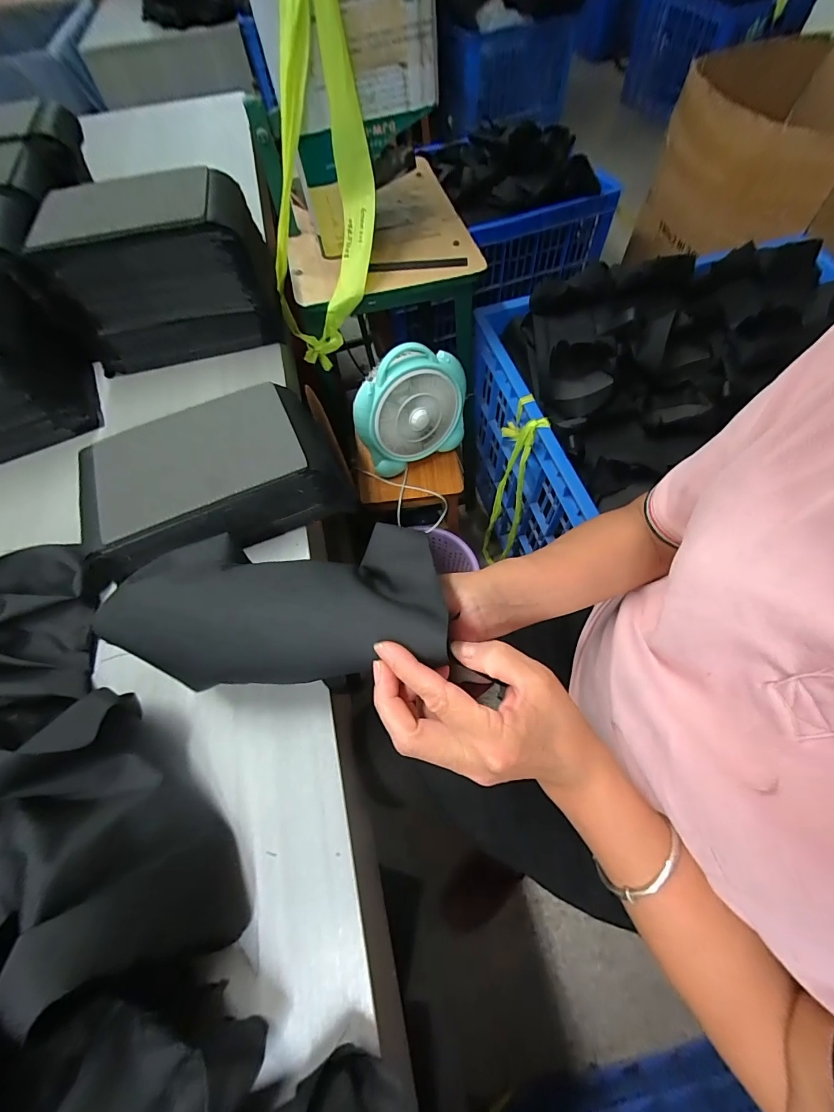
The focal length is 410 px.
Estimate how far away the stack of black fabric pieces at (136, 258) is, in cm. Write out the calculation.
Edge pixels: (30, 292), (267, 246)
Physical size ≈ 35.3 cm
Size in pixels = sqrt((267 - 30)^2 + (292 - 246)^2) = 241 px
Distance from the camera = focal length * physical size / size in pixels = 410 * 35.3 / 241 = 60.1 cm
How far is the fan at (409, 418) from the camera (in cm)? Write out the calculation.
Edge pixels: (399, 344), (399, 475)
Physical size ≈ 26.6 cm
Size in pixels = 475 - 344 = 131 px
Distance from the camera = focal length * physical size / size in pixels = 410 * 26.6 / 131 = 83.3 cm
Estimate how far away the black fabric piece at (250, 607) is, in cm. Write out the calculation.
Edge pixels: (95, 625), (444, 596)
Physical size ≈ 27.4 cm
Size in pixels = sqrt((444 - 95)^2 + (625 - 596)^2) = 350 px
Distance from the camera = focal length * physical size / size in pixels = 410 * 27.4 / 350 = 32.1 cm
